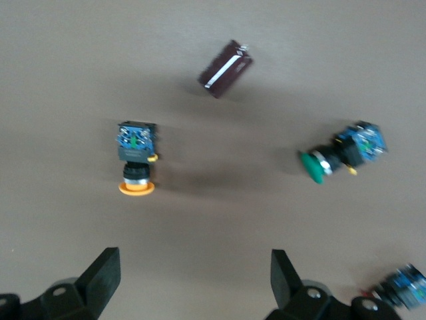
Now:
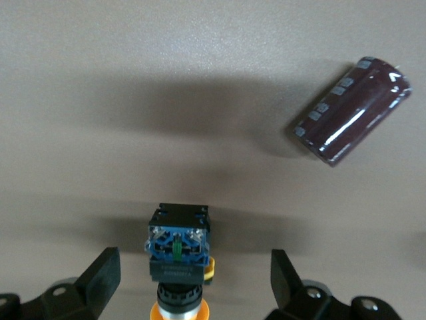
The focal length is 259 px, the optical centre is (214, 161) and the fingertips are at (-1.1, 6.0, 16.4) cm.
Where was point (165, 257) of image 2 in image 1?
[126, 145]
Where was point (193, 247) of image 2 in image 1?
[142, 140]
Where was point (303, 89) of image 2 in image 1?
[206, 56]
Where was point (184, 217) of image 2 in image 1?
[138, 125]
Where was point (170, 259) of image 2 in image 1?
[129, 146]
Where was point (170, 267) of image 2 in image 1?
[129, 150]
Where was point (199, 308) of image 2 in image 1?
[146, 180]
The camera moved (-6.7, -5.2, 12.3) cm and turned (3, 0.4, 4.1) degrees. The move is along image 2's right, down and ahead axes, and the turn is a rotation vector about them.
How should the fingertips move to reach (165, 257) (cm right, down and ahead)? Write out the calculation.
Same point in image 1: (126, 145)
Lens distortion: small
Corrected for the turn = (126, 145) rotated by (-3, -0.4, -4.1) degrees = (124, 165)
Parallax in y = 165 - 257 = -92 px
Pixels from centre = 165 - 161 = 4 px
Depth = (focal length * move down - pixels from centre * move ahead) / parallax = (259 * (-5.2) - 4 * 12.3) / (-92) = (-1346.8 - 49.2) / (-92) = -1396 / (-92) = 15.2 cm
Right of the camera = (x - centre x) * depth / focal length = (165 - 214) * 15.2 / 259 = -2.9 cm
Down from the camera = (y - centre y) * depth / focal length = (257 - 161) * 15.2 / 259 = 5.6 cm
Offset = (right, down, depth) - fingertips = (-2.9, 5.6, 15.2) - (-1.1, 6.0, 16.4) = (-1.8, -0.4, -1.2) cm
Would closing now pinch that exact spot? yes
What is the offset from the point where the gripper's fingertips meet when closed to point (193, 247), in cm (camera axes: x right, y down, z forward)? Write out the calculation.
Same point in image 1: (142, 140)
Lens distortion: small
Corrected for the turn = (142, 140) rotated by (-3, -0.4, -4.1) degrees = (139, 159)
Parallax in y = 159 - 247 = -88 px
Pixels from centre = 159 - 161 = -2 px
Depth = (focal length * move down - pixels from centre * move ahead) / parallax = (259 * (-5.2) - (-2) * 12.3) / (-88) = (-1346.8 - (-24.6)) / (-88) = -1322.2 / (-88) = 15.0 cm
Right of the camera = (x - centre x) * depth / focal length = (193 - 214) * 15.0 / 259 = -1.2 cm
Down from the camera = (y - centre y) * depth / focal length = (247 - 161) * 15.0 / 259 = 5.0 cm
Offset = (right, down, depth) - fingertips = (-1.2, 5.0, 15.0) - (-1.1, 6.0, 16.4) = (-0.1, -1.0, -1.4) cm
Would closing now pinch that exact spot? maybe
